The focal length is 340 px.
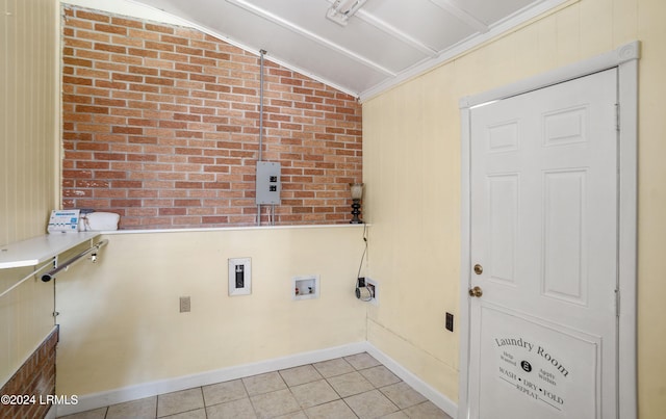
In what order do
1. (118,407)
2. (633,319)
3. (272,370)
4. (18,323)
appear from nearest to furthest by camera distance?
(633,319) < (18,323) < (118,407) < (272,370)

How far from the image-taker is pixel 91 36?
249 centimetres

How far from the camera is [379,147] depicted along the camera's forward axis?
3.16 m

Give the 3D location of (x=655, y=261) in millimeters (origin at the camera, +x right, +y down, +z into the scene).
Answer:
(1287, 208, 1348)

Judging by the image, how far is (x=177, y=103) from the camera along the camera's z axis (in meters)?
2.72

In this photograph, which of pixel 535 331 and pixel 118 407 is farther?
pixel 118 407

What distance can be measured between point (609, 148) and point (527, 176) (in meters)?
0.39

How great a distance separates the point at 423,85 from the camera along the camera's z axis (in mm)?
2580

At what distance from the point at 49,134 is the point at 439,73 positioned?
271 cm

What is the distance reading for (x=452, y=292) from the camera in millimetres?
2322

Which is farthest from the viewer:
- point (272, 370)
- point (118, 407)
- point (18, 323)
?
point (272, 370)

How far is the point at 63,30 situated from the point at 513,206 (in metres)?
3.25

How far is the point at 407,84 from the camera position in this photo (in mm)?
2752

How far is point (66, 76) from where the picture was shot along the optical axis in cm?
243

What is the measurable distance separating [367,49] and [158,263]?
89.5 inches

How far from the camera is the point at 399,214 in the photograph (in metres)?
2.88

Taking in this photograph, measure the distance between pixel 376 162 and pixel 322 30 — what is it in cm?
125

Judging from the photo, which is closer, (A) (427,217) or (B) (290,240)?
(A) (427,217)

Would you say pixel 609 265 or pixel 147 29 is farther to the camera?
pixel 147 29

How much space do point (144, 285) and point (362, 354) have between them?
2.03m

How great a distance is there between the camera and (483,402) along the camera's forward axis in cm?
208

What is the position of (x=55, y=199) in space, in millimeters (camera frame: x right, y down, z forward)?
(-1957, -73, 2381)

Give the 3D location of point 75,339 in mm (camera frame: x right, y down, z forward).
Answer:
(-1813, 916, 2375)
